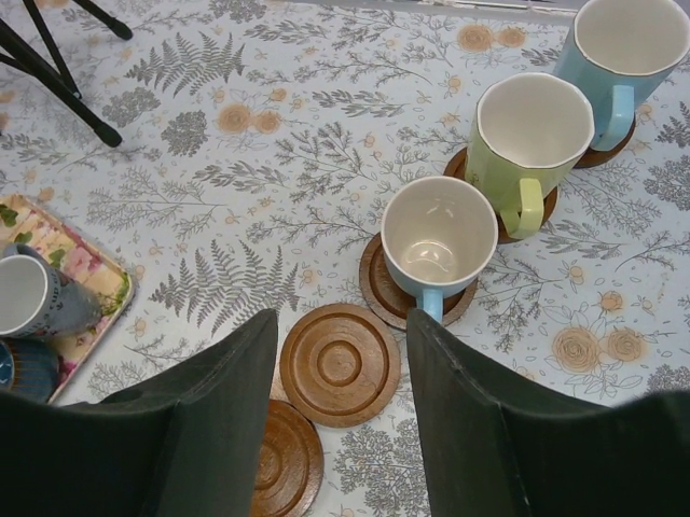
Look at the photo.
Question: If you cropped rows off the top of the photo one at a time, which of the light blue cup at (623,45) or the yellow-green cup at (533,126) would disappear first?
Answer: the light blue cup

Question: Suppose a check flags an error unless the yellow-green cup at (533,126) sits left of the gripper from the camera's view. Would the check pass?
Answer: no

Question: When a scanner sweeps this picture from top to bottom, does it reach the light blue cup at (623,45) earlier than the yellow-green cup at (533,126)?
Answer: yes

